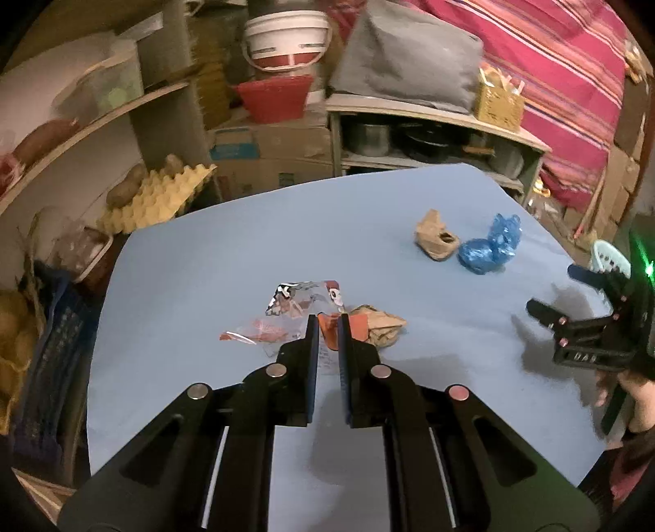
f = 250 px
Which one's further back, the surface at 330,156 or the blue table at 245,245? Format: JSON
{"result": "surface at 330,156"}
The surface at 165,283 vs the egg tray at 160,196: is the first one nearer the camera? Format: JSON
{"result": true}
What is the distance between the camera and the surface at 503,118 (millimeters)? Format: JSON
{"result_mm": 555}
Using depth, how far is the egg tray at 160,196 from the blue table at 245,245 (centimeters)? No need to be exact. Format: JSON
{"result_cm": 41}
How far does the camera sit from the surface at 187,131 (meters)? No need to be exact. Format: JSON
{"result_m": 0.56}
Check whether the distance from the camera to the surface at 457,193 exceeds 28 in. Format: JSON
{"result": false}
